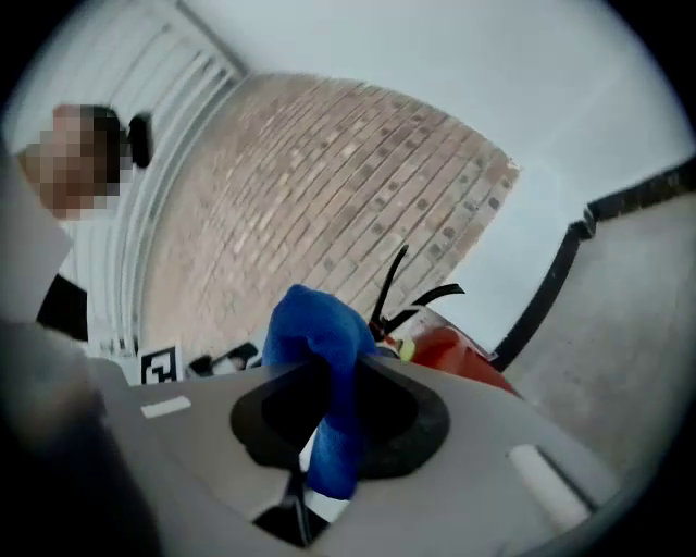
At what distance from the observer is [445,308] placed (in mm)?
433

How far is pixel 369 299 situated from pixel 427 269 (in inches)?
7.97

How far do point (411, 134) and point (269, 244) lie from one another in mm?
683

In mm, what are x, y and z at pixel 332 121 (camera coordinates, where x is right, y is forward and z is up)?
(-56, 547, 640)

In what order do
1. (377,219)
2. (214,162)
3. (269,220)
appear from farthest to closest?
(214,162), (269,220), (377,219)

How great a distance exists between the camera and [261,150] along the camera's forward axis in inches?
25.37

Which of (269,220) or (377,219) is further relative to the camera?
(269,220)

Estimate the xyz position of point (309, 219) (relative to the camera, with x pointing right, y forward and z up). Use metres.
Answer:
(-0.130, 0.568, 0.192)

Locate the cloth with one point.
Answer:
(317, 325)

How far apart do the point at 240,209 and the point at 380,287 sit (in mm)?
707

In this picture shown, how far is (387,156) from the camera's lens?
492 mm

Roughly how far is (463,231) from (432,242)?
10.8 centimetres

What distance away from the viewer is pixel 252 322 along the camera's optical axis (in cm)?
63.7

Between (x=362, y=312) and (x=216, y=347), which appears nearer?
(x=362, y=312)

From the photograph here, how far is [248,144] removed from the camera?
26.56 inches

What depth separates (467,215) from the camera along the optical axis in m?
0.425

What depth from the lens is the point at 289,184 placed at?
23.41 inches

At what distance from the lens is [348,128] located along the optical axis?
52.9cm
